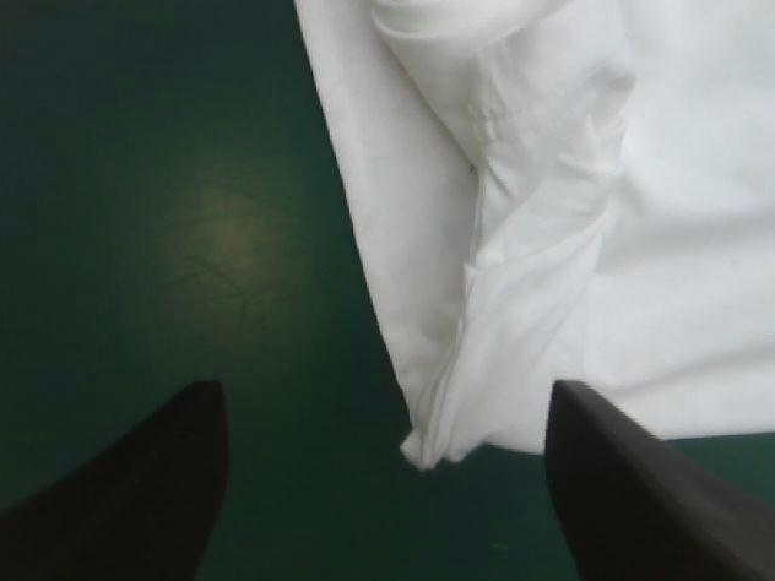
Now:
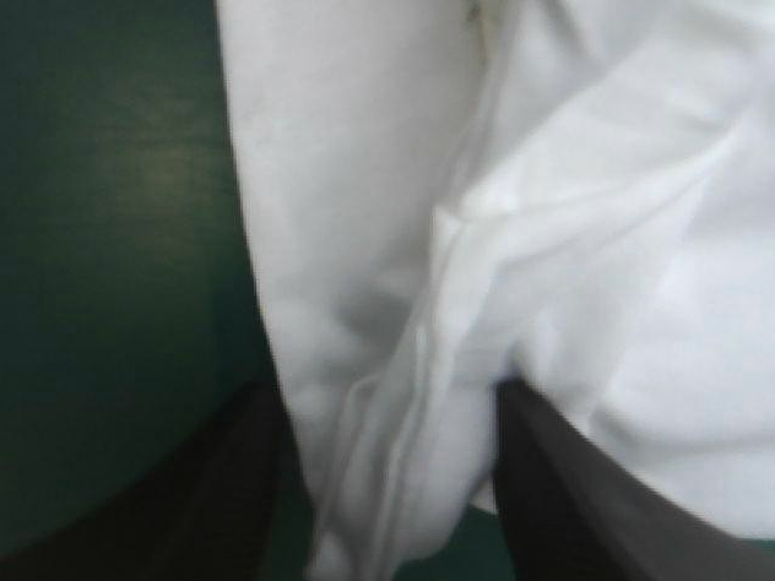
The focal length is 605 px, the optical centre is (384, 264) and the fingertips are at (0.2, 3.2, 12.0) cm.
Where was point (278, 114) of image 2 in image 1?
[380, 229]
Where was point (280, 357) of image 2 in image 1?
[393, 357]
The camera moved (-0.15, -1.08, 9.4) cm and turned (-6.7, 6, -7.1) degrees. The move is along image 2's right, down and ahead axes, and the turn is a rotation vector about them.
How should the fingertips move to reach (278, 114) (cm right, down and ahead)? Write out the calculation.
In image 1: (380, 229)
Lens distortion: small
Without the rotation = (380, 229) rotated by (6.7, -6, 7.1) degrees = (325, 153)
Shift in x = 325 - 278 = 47 px
Pixels from centre = 325 - 384 = -59 px
Depth = (focal length × move right - pixels from centre × move ahead) / shift = (605 × (-0.15) - (-59) × 9.4) / 47 = (-90.75 - (-554.6)) / 47 = 463.85 / 47 = 9.9 cm
Right of the camera = (x - centre x) × depth / focal length = (278 - 384) × 9.9 / 605 = -1.7 cm
Down from the camera = (y - centre y) × depth / focal length = (114 - 264) × 9.9 / 605 = -2.5 cm
Offset = (right, down, depth) - fingertips = (-1.7, -2.5, 9.9) - (0.2, 3.2, 12.0) = (-1.9, -5.7, -2.1) cm
Between the fingers? no
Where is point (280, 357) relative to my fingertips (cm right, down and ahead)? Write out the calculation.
In image 1: (393, 357)
Lens distortion: small
Without the rotation = (393, 357) rotated by (6.7, -6, 7.1) degrees = (323, 282)
Shift in y = 282 - 357 = -75 px
Pixels from centre = 282 - 264 = 18 px
Depth = (focal length × move down - pixels from centre × move ahead) / shift = (605 × (-1.08) - 18 × 9.4) / (-75) = (-653.4 - 169.2) / (-75) = -822.6 / (-75) = 11.0 cm
Right of the camera = (x - centre x) × depth / focal length = (280 - 384) × 11.0 / 605 = -1.9 cm
Down from the camera = (y - centre y) × depth / focal length = (357 - 264) × 11.0 / 605 = 1.7 cm
Offset = (right, down, depth) - fingertips = (-1.9, 1.7, 11.0) - (0.2, 3.2, 12.0) = (-2.1, -1.5, -1.0) cm
Between the fingers? maybe
